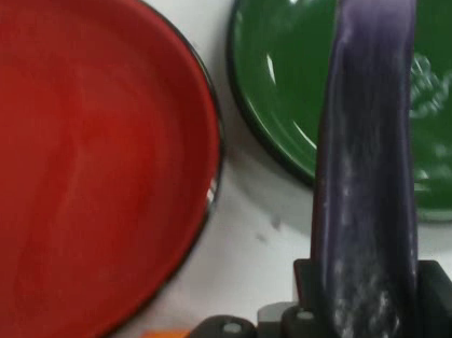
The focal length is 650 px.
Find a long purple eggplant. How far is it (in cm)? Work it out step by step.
Location: (365, 221)
Edges: (317, 158), (410, 156)
Span in the image = √((410 - 317)² + (158 - 156)²) = 93 px
Real span ≈ 2.6 cm
Distance from the camera = focal length · real span / span in the image = 650 · 2.6 / 93 = 18.2 cm
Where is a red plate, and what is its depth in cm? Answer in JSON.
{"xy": [66, 197], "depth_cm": 36.2}
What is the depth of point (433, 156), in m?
0.371
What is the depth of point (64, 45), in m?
0.395
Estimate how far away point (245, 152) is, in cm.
37.8
